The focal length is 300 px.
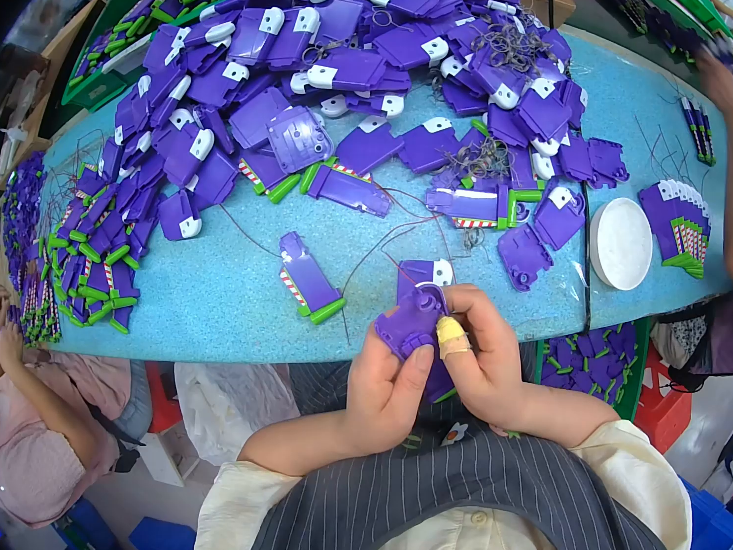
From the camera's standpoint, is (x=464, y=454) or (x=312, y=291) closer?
(x=464, y=454)

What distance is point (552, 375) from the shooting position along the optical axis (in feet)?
1.827

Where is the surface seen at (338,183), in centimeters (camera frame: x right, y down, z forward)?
(-2.8, -8.9, 28.4)

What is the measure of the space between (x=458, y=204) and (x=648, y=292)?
0.306m

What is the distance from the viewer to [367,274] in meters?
0.297

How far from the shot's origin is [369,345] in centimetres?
20.9

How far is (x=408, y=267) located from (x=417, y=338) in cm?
9.0

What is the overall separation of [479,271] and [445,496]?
21.3 centimetres

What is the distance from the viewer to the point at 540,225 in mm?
278

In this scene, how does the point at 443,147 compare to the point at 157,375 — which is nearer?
the point at 443,147

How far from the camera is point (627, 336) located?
21.08 inches

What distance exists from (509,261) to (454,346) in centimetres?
13.5

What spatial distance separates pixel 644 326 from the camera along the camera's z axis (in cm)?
50.1

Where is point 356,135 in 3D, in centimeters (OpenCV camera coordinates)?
(-1.2, -13.9, 27.9)

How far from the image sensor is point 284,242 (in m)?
0.291

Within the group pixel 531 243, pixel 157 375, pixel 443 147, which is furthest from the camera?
pixel 157 375

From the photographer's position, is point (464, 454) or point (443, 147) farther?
point (443, 147)

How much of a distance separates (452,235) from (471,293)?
98mm

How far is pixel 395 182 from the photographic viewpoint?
288mm

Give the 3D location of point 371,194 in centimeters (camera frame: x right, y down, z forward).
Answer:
(0.4, -7.7, 28.4)

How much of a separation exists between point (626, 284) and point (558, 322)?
10.0 cm

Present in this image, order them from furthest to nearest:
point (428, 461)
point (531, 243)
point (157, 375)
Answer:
point (157, 375)
point (531, 243)
point (428, 461)

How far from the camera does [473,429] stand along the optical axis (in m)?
0.234
